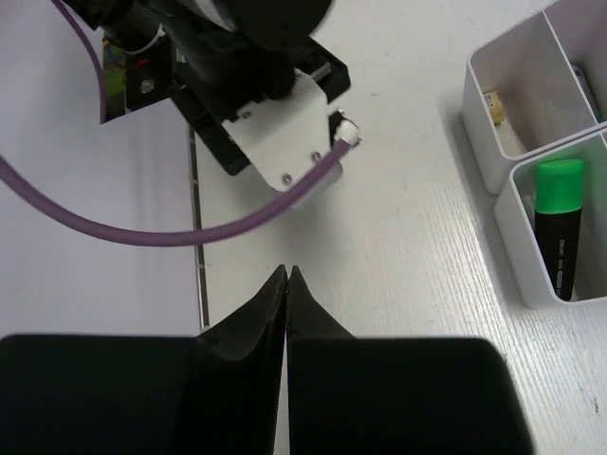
Camera-to-spot at pixel [179, 224] range, in m? Format: JSON
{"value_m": 0.397}
Camera-to-spot at pixel [343, 275] range, in m? Format: JSON
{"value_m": 0.332}
Camera-to-spot at pixel [86, 260] range, in m? Format: JSON
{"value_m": 0.424}
Camera-to-spot at pixel [89, 300] range, in m? Format: JSON
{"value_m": 0.409}
Camera-to-spot at pixel [227, 386] range, in m? Format: JSON
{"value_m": 0.047}
